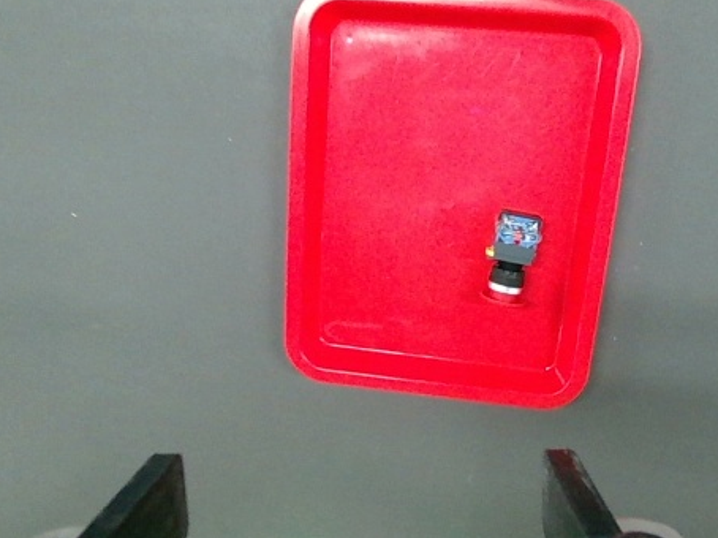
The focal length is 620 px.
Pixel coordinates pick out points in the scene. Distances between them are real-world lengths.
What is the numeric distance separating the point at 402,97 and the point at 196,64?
0.178 meters

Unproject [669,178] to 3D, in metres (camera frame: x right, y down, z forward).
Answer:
(0.253, -0.074, 0.480)

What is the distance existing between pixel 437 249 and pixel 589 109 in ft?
0.554

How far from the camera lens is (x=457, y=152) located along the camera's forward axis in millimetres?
505

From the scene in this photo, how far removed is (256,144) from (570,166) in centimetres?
26.6

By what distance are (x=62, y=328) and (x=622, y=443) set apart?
0.546 metres

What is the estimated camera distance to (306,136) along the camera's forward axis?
502mm

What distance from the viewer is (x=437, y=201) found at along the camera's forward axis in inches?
20.45

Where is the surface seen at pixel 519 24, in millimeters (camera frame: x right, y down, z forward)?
(125, -190, 464)

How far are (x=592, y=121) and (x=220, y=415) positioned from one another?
438 mm

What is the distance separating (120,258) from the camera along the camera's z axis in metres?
0.589

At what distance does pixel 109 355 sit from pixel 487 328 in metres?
0.368

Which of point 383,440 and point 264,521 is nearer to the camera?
point 383,440

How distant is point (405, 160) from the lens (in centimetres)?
51.5

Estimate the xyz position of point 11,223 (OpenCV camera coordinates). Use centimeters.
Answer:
(-32.7, -4.3, 60.0)

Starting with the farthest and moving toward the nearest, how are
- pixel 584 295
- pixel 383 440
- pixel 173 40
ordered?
pixel 383 440
pixel 173 40
pixel 584 295

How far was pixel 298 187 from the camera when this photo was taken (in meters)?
0.512

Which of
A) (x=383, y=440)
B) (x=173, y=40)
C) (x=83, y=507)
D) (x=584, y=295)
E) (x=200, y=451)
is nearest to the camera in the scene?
(x=584, y=295)

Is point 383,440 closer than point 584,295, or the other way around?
point 584,295

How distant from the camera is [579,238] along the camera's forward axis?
1.631 feet

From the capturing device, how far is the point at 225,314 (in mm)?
585

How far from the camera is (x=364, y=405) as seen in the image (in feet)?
1.916
